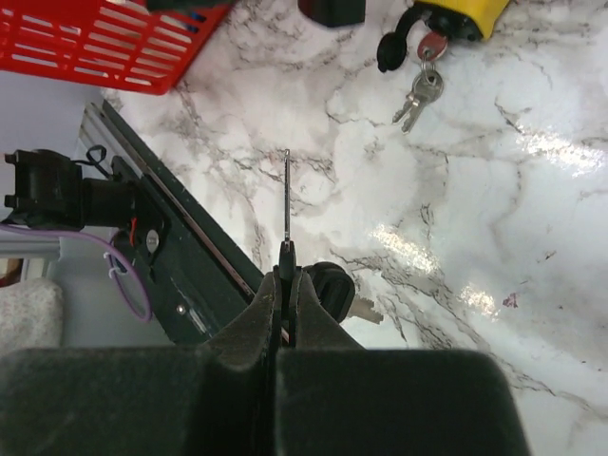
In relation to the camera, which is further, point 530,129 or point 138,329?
point 138,329

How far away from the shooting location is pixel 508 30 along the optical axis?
20.6 centimetres

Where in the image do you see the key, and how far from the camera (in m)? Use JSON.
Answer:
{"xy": [426, 87], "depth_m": 0.234}

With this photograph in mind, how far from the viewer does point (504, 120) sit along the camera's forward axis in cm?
20.6

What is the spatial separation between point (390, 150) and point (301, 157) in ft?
0.273

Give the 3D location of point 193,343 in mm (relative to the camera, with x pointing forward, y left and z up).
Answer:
(402, 122, -123)

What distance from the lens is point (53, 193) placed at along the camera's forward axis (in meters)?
0.407

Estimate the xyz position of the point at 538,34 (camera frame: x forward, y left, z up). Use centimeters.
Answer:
(19.6, -12.3, 10.4)

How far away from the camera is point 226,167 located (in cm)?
37.9

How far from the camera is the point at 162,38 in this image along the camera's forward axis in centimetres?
37.8

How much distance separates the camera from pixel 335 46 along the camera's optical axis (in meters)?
0.289

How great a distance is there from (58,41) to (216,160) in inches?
6.92

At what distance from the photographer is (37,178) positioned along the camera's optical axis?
39.9cm

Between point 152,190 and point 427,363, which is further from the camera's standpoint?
point 152,190

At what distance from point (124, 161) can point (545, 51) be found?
0.530 meters

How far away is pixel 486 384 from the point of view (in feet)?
0.104

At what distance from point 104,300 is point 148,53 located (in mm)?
384
